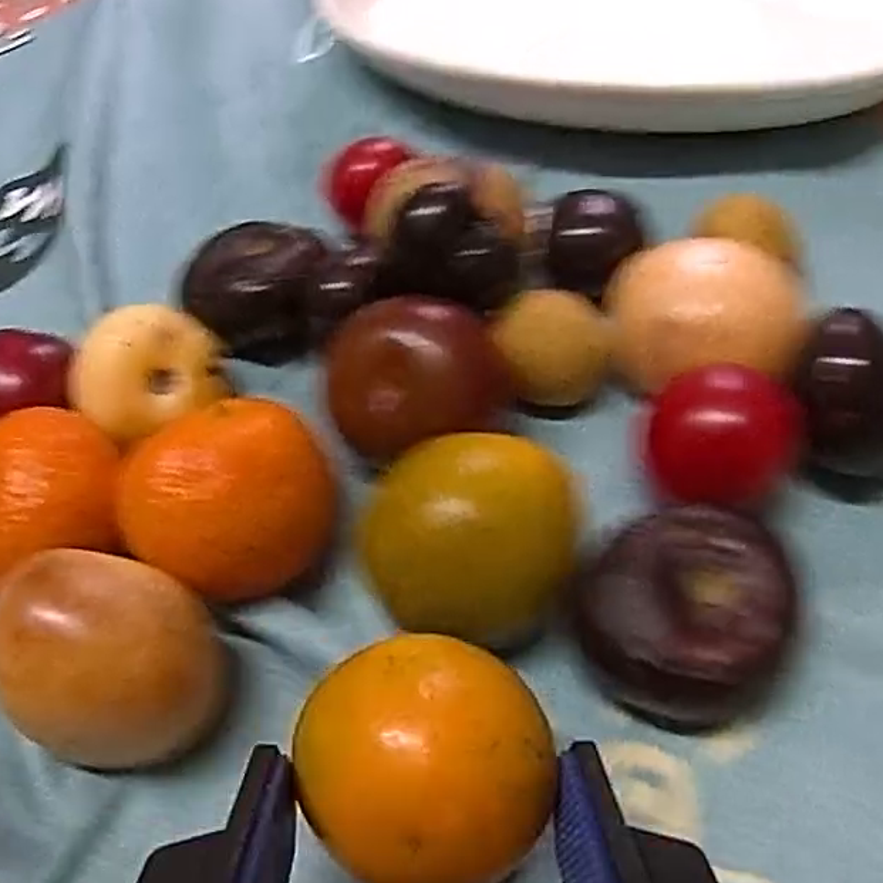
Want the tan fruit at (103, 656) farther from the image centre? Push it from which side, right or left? right
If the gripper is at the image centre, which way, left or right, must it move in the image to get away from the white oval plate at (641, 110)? left
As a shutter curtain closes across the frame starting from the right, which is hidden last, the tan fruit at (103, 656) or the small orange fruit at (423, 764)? the tan fruit
